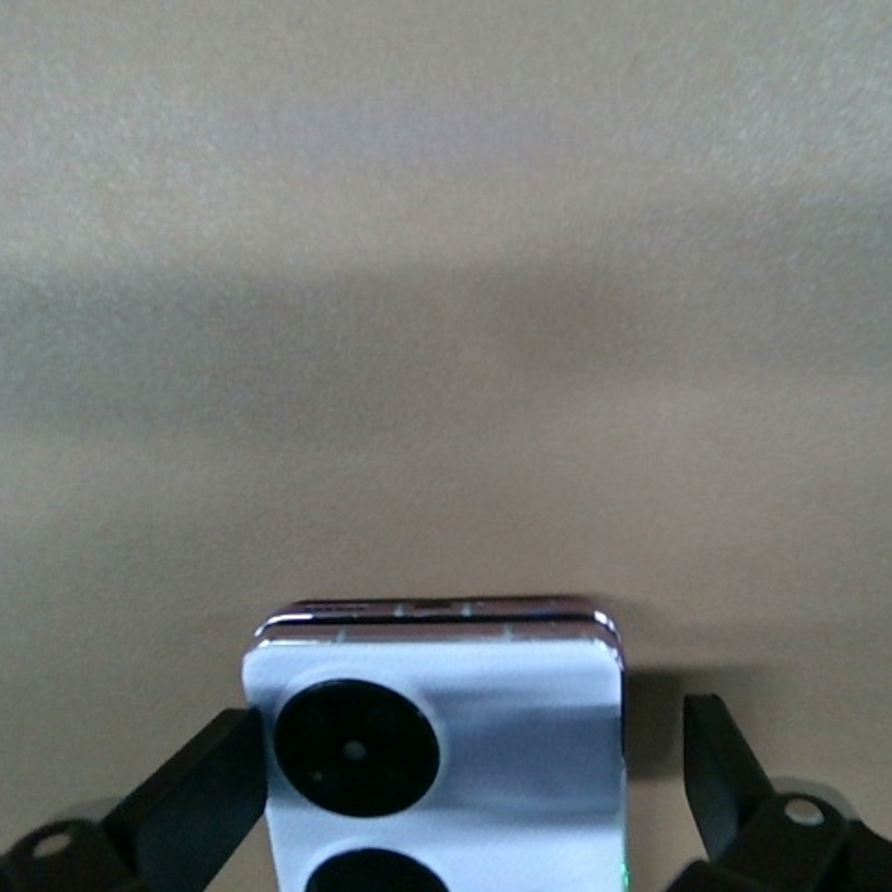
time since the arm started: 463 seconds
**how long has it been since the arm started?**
it's been 463 seconds since the arm started.

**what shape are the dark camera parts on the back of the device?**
round, like circles

**How far are the pincers' tips from the phone located at (437, 746)? Give it in mm.**
29 millimeters

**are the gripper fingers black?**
yes, they're black

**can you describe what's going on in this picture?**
a pale, shiny folding-style phone lies on a plain tan surface, partly cut off by the bottom of the frame. black gripper fingers sit on either side of it, and the rest of the surface is empty with soft bands of light and shadow.

